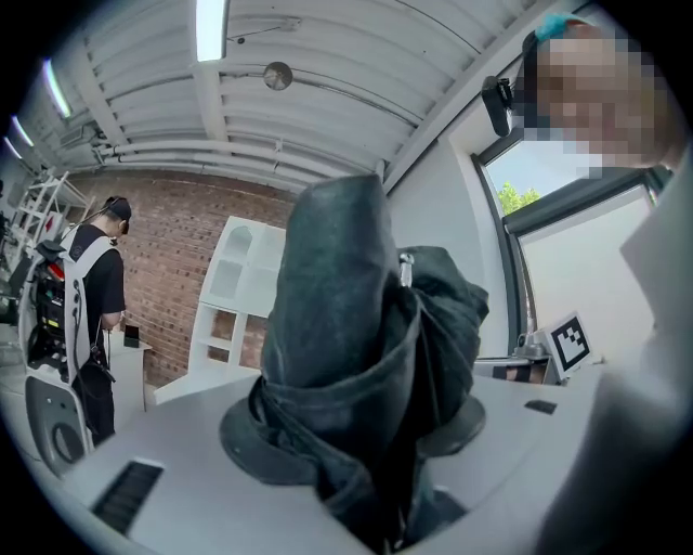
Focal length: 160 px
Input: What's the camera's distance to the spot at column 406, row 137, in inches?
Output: 44 in
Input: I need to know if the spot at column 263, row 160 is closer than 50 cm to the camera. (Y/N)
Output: N
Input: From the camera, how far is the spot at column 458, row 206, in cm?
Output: 73 cm
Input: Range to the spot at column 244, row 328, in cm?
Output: 105 cm
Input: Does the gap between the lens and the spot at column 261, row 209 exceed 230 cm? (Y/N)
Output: N
